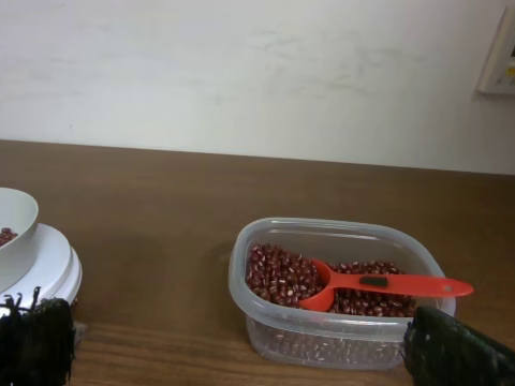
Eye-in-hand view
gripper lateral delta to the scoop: 5.0 inches to the right
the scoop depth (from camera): 9.8 inches
